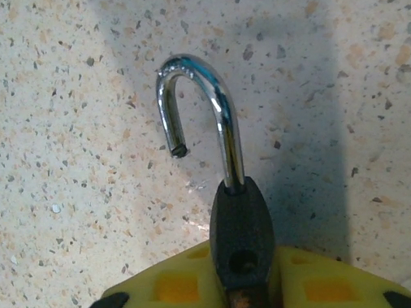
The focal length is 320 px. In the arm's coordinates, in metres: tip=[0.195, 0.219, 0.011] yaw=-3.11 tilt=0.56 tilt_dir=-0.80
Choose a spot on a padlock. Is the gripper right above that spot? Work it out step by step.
Padlock: pixel (242, 235)
Going straight down, the gripper lands at: (258, 254)
Gap right in the picture ≈ 0.006 m, ignoring height (the point only appears left of the landing spot because of the viewpoint)
Gap up in the picture ≈ 0.015 m
Picture right, in the arm's axes = (cos(yaw), sin(yaw)) = (cos(-3.11), sin(-3.11)) = (-1.000, -0.032)
Picture up, in the arm's axes = (-sin(yaw), cos(yaw)) = (0.032, -1.000)
Move = gap right × picture right + gap up × picture up = 0.006 × (-1.000, -0.032) + 0.015 × (0.032, -1.000) = (-0.006, -0.015) m
Target = tip + move = (0.195, 0.219) + (-0.006, -0.015) = (0.189, 0.204) m
Length of the move = √((-0.006)² + (-0.015)²) = 0.016 m
Lined up (within 0.02 m)? 0.016 < 0.02, so yes
